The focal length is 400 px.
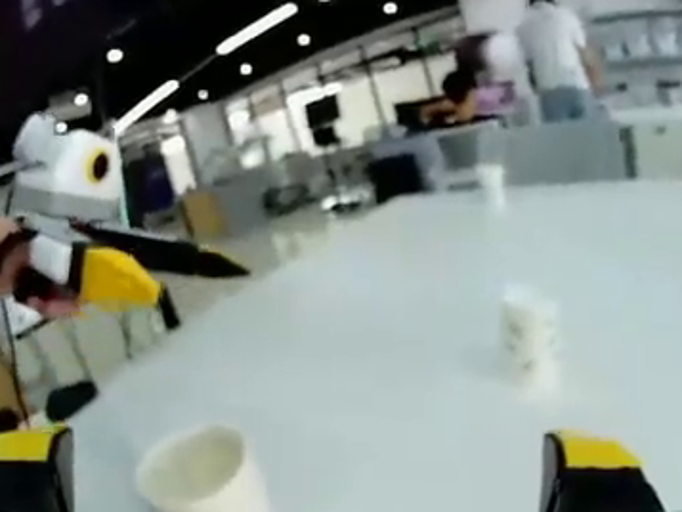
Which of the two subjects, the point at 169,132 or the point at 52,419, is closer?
the point at 52,419

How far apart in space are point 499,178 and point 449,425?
0.79 metres

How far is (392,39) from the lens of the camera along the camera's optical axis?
5116 millimetres

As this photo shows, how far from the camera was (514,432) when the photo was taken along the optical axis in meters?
0.30

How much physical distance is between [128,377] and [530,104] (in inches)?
129.41

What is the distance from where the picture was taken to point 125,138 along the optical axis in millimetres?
4762

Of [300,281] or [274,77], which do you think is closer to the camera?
[300,281]

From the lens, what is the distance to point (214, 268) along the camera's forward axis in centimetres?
30.3

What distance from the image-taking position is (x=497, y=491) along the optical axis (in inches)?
9.71

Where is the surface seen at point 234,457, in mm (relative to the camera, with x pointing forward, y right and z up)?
(226, -65, -127)

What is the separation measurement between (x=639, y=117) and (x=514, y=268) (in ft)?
8.06

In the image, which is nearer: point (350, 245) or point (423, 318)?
point (423, 318)

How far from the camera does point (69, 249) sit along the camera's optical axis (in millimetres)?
186

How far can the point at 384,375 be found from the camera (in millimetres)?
431

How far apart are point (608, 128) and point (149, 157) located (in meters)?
5.28

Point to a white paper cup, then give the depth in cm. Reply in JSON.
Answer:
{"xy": [207, 503], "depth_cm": 17.2}

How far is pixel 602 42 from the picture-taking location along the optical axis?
3503mm

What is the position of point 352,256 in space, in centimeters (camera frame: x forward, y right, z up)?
(86.6, 2.5, -0.2)
